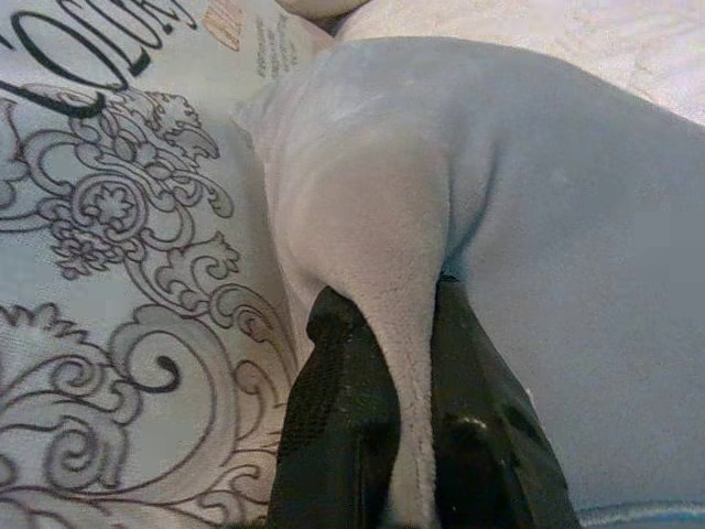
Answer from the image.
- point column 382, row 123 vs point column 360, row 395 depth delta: 4.4 cm
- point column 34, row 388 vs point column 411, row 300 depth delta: 4.6 cm
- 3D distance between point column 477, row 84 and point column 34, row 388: 14.4 cm
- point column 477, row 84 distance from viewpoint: 12.8 cm
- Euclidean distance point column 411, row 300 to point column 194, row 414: 9.2 cm
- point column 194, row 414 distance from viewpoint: 13.3 cm
